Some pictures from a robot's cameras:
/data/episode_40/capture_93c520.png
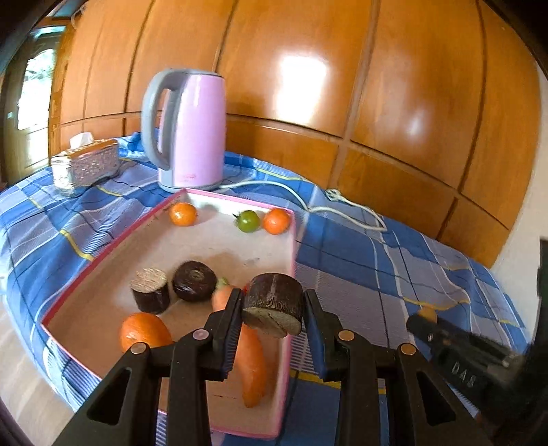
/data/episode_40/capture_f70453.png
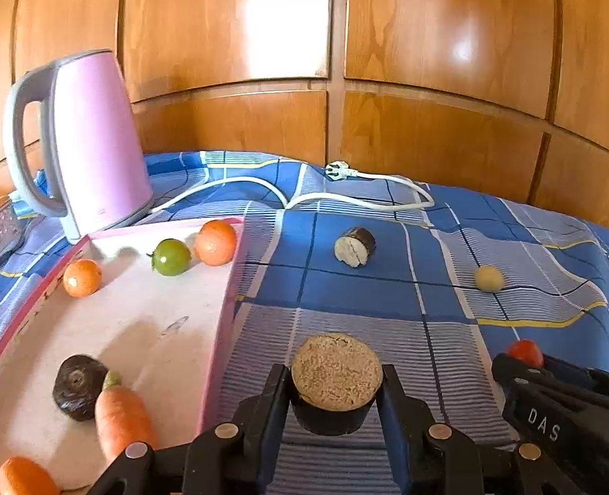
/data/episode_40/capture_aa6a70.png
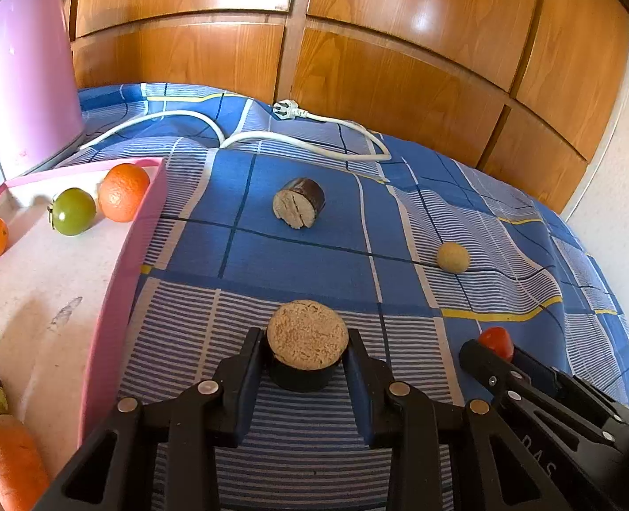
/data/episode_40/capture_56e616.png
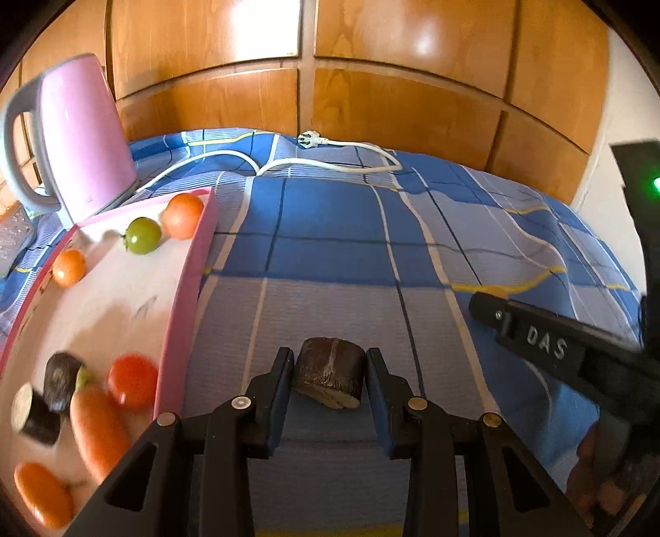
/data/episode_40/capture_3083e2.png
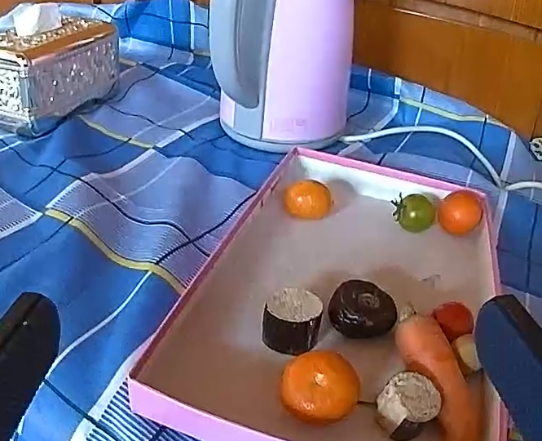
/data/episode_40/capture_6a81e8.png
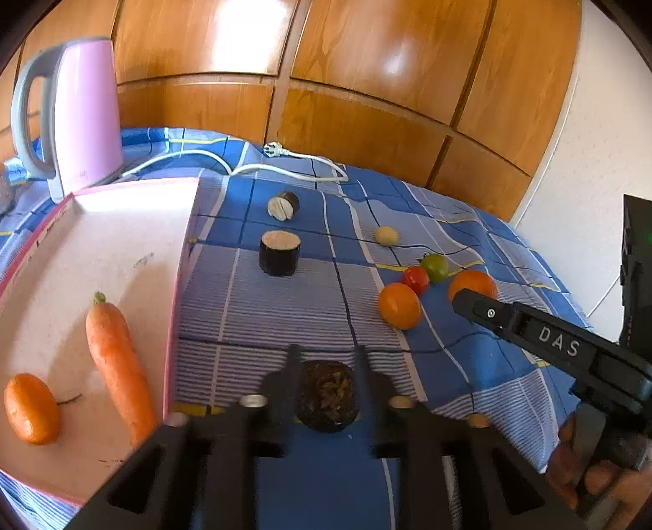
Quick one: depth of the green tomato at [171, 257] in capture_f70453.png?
about 23.3 cm
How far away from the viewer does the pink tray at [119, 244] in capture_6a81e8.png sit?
about 18.3 cm
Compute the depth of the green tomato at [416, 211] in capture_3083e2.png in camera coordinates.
about 40.1 cm
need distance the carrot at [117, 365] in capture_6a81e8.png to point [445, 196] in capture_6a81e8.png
about 65.4 cm
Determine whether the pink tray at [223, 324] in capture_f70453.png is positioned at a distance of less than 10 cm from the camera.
no
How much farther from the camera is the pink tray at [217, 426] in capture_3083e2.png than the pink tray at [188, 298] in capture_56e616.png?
8.8 cm
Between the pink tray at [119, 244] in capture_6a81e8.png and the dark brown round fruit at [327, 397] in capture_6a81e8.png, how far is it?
about 22.5 cm
